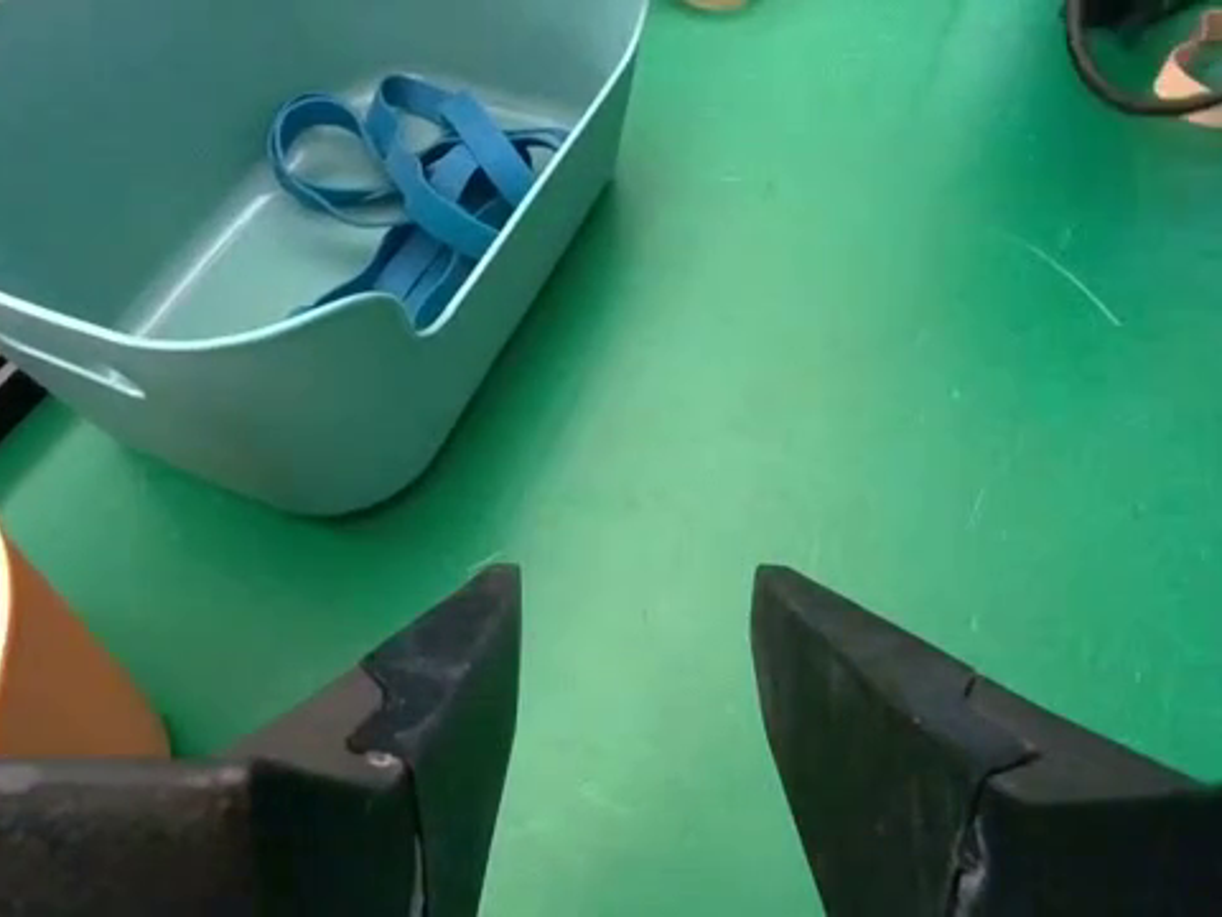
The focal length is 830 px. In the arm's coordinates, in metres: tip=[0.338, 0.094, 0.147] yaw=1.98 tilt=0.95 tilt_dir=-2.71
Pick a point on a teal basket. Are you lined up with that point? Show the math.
Teal basket: pixel (42, 169)
Going straight down, the gripper lands at: (601, 832)
Error right in the picture: about -0.192 m
Error up in the picture: about 0.206 m
Picture right, in the arm's axes = (cos(yaw), sin(yaw)) = (cos(1.98), sin(1.98)) = (-0.398, 0.917)
Picture up, in the arm's axes = (-sin(yaw), cos(yaw)) = (-0.917, -0.398)
Move = error right * picture right + error up * picture up = -0.192 * (-0.398, 0.917) + 0.206 * (-0.917, -0.398) = (-0.112, -0.258) m
Target = tip + move = (0.338, 0.094) + (-0.112, -0.258) = (0.226, -0.164) m
Length of the move = sqrt((-0.112)^2 + (-0.258)^2) = 0.281 m
Lined up (within 0.02 m)? 0.281 >= 0.02, so no
